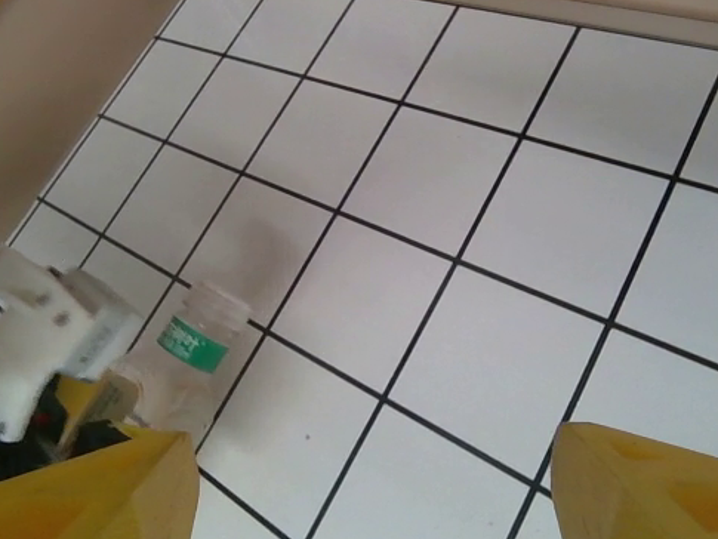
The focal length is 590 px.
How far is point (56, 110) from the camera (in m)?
0.61
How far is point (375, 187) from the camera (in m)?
0.43
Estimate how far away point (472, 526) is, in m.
0.32
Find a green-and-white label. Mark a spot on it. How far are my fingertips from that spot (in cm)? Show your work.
Where the fingertips would meet: at (370, 457), depth ~ 9.3 cm
Green-and-white label: at (182, 339), depth ~ 34.4 cm
Ahead = object depth - fingertip depth = 34.4 - 9.3 = 25.1 cm
Right of the fingertips ~ -10.5 cm
Down from the fingertips ~ 2.3 cm
Straight-line distance = sqrt(ahead**2 + right**2 + down**2) = sqrt(25.1**2 + (-10.5)**2 + 2.3**2) = 27.3 cm
